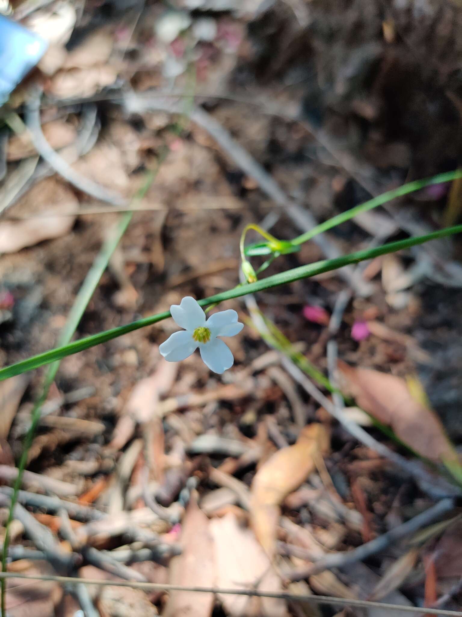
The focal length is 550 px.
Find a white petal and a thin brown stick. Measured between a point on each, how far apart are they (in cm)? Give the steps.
White petal: at (178, 346), depth ≈ 10.0 cm
Thin brown stick: at (249, 170), depth ≈ 16.5 cm
Difference in the image plane ≈ 5.1 cm
Depth difference = 16.5 − 10.0 = 6.5 cm
Total distance = √(difference in the image plane² + depth difference²) = √(5.1² + 6.5²) = 8.3 cm
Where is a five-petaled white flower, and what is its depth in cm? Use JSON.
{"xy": [201, 335], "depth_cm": 10.5}
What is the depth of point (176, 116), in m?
0.175
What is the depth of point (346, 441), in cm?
13.3
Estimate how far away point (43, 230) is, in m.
0.153
